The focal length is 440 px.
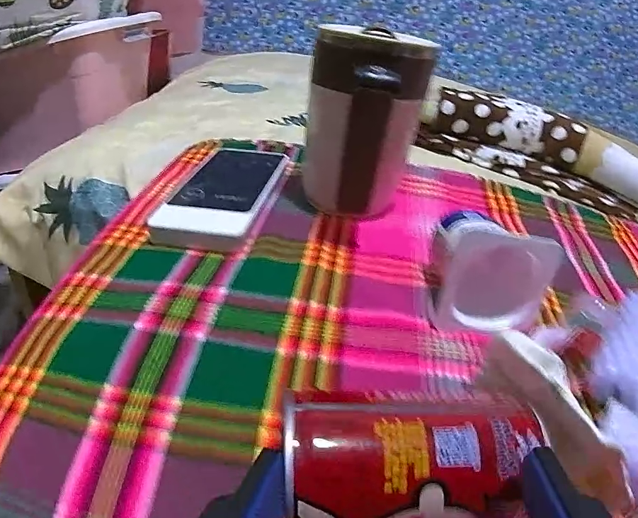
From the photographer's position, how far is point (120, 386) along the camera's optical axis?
0.18 m

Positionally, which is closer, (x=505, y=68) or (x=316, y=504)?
(x=316, y=504)

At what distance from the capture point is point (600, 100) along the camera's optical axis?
1.17 metres

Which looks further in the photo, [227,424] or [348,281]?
[348,281]

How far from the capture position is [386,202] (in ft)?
1.07

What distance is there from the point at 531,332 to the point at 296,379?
0.14 m

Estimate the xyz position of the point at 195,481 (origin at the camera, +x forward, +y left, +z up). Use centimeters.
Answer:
(14.5, 5.0, -8.0)

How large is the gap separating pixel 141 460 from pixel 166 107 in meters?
0.77

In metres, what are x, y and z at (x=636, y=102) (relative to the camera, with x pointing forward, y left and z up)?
(1.136, -1.021, 0.601)

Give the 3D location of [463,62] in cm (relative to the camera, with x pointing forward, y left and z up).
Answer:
(122.1, -41.2, 63.2)

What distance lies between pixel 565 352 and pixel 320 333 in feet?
0.43

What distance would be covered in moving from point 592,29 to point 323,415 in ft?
4.88

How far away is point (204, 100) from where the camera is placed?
0.84m

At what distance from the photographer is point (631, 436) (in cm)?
13.4

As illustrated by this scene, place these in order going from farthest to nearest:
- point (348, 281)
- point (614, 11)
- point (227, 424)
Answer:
point (614, 11)
point (348, 281)
point (227, 424)

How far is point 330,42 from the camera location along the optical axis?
0.26 meters

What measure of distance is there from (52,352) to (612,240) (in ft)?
1.48

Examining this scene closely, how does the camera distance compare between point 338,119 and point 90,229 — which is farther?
point 90,229

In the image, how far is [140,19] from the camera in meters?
0.88

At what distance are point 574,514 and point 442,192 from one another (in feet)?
1.10

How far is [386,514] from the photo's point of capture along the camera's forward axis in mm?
102

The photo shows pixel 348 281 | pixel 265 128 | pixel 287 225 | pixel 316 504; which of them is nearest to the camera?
pixel 316 504

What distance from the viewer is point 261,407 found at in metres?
0.18
